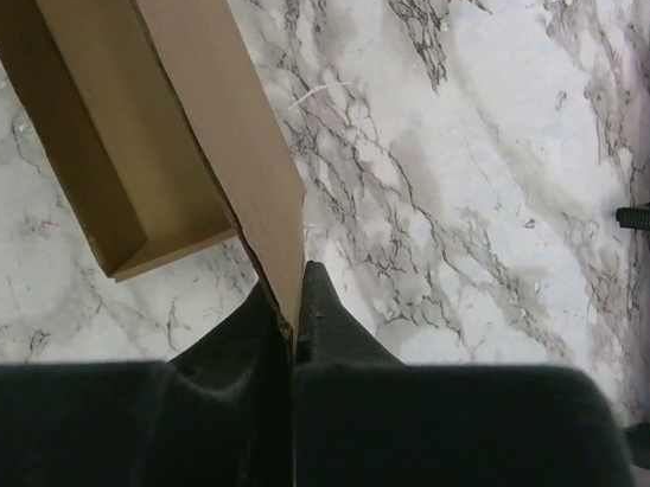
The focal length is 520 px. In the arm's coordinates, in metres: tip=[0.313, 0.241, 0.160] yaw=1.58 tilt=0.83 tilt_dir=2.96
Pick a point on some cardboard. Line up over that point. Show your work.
Cardboard: pixel (97, 4)
Where the gripper would land: (258, 224)
Offset right in the picture ≈ -0.080 m
Offset up in the picture ≈ 0.114 m
Picture right, in the arm's axes = (cos(yaw), sin(yaw)) = (cos(1.58), sin(1.58)) = (-0.009, 1.000)
Picture up, in the arm's axes = (-sin(yaw), cos(yaw)) = (-1.000, -0.009)
Move = offset right · picture right + offset up · picture up = -0.080 · (-0.009, 1.000) + 0.114 · (-1.000, -0.009) = (-0.113, -0.081) m
Target = tip + move = (0.313, 0.241) + (-0.113, -0.081) = (0.200, 0.160) m
Length of the move = √((-0.113)² + (-0.081)²) = 0.139 m
Lined up already (within 0.02 m)? 0.139 ≥ 0.02, so no
